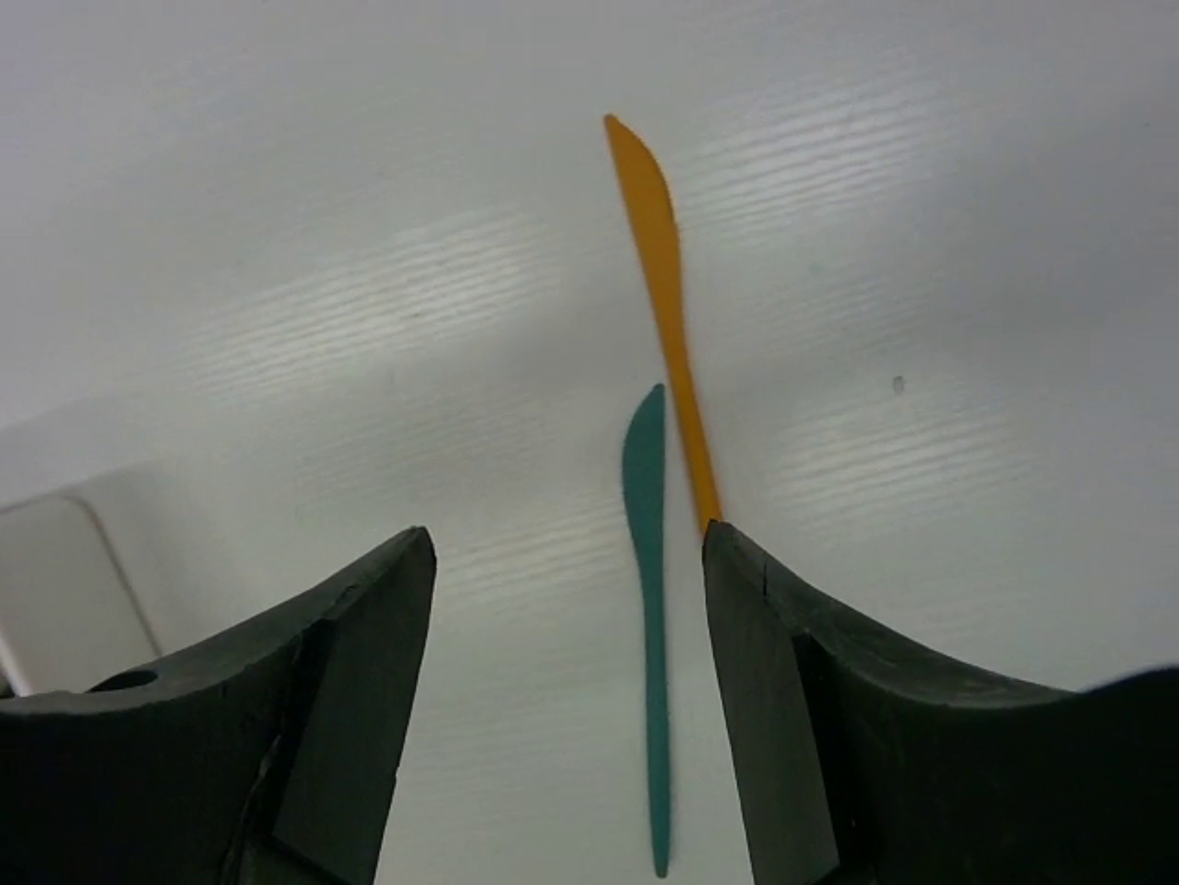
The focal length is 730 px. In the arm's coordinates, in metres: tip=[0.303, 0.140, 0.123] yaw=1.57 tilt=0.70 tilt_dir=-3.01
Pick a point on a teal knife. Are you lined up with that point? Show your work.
Teal knife: at (645, 469)
Spot straight below the gripper: (610, 452)
Error right in the image ≈ 0.012 m
Error up in the image ≈ -0.006 m
Image right, in the arm's axes = (cos(yaw), sin(yaw)) = (cos(1.57), sin(1.57)) = (0.001, 1.000)
Image up, in the arm's axes = (-sin(yaw), cos(yaw)) = (-1.000, 0.001)
Move = error right × image right + error up × image up = 0.012 × (0.001, 1.000) + (-0.006) × (-1.000, 0.001) = (0.006, 0.012) m
Goal = tip + move = (0.303, 0.140) + (0.006, 0.012) = (0.309, 0.152) m
Distance to move = √(0.006² + 0.012²) = 0.013 m
Lined up (within 0.02 m)? 0.013 < 0.02, so yes
